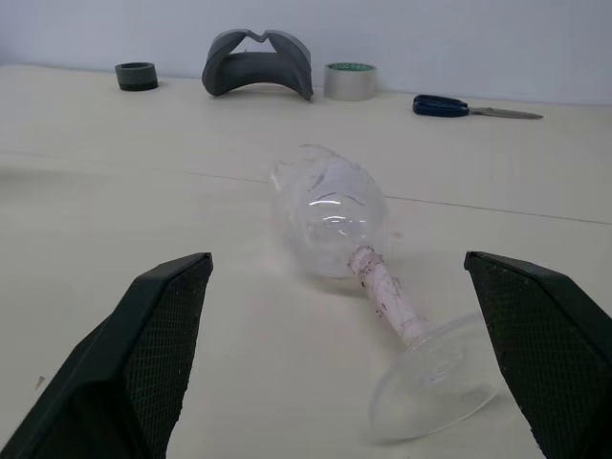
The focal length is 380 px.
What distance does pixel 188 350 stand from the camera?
0.082 m

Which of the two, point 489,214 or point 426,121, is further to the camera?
point 426,121

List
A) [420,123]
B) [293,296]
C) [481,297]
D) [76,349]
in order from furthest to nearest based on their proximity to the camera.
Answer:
[420,123]
[293,296]
[481,297]
[76,349]

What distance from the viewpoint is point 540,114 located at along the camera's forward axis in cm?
54.2

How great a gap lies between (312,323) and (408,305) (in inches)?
2.11

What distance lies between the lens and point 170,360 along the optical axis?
0.072 metres

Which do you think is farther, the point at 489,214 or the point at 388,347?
the point at 489,214

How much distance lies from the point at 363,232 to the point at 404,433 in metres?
0.104

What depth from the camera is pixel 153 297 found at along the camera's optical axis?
69 millimetres

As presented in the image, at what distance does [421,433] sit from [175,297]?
0.125m

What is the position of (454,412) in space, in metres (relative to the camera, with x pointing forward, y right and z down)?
(0.157, 0.064, 0.076)

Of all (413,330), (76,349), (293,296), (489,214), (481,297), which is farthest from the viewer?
(489,214)

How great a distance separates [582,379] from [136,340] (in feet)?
0.239

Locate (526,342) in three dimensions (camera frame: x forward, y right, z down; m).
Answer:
(0.076, 0.045, 0.023)

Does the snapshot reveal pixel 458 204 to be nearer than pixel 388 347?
No

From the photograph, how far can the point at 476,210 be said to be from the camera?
302 millimetres

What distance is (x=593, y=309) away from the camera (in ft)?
0.219

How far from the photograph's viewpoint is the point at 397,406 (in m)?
0.160

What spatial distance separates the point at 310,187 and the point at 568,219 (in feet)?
0.683

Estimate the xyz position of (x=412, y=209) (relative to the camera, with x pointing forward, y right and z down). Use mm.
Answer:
(304, 89, -16)

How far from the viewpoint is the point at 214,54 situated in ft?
1.797

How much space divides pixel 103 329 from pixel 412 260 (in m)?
0.211

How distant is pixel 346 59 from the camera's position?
631 millimetres
